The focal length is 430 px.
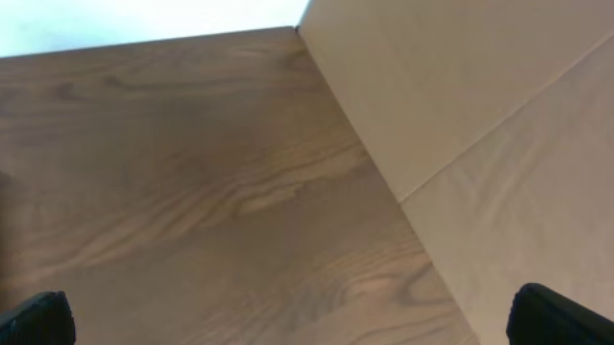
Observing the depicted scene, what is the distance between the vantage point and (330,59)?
81.3cm

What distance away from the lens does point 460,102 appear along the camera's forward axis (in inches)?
23.50

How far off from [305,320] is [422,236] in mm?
256

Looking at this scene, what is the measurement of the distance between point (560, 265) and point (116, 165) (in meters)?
0.599

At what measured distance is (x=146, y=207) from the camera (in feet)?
1.933

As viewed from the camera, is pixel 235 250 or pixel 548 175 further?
pixel 235 250

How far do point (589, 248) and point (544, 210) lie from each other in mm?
61

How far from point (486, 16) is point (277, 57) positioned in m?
0.404

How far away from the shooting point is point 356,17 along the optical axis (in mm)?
724

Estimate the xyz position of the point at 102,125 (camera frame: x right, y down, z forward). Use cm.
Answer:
(-30.8, -7.0, 62.1)

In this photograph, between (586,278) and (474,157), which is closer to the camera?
(586,278)

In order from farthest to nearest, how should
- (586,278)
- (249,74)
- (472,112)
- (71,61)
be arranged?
(249,74) → (71,61) → (472,112) → (586,278)

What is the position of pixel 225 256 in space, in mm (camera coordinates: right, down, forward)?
(-115, 118, 599)

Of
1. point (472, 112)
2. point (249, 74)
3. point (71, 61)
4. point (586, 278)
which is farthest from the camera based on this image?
point (249, 74)

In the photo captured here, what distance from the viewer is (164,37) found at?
0.740 meters

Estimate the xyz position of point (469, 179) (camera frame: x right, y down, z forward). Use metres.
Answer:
(0.229, 0.010, 0.619)

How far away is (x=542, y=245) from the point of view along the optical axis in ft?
1.808

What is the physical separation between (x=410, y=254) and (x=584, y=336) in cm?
66.1

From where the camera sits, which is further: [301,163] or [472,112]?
[301,163]

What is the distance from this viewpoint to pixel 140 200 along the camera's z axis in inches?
23.23

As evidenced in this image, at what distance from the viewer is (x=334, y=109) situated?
811mm

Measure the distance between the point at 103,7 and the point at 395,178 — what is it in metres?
0.543

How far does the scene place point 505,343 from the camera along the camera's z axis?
641mm
